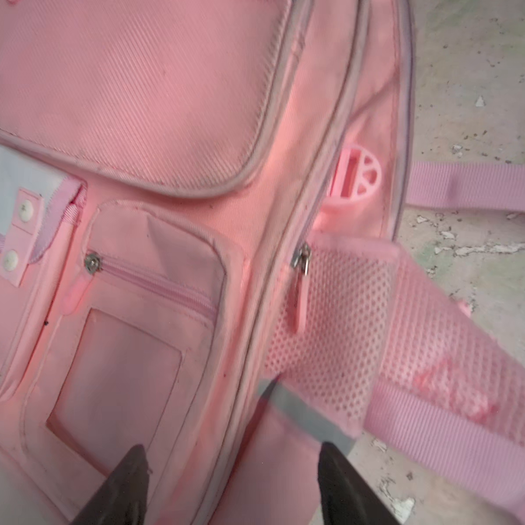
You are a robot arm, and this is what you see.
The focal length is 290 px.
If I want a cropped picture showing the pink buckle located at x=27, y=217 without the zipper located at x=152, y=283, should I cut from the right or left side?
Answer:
right
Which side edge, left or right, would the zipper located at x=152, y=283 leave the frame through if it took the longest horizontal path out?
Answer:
right
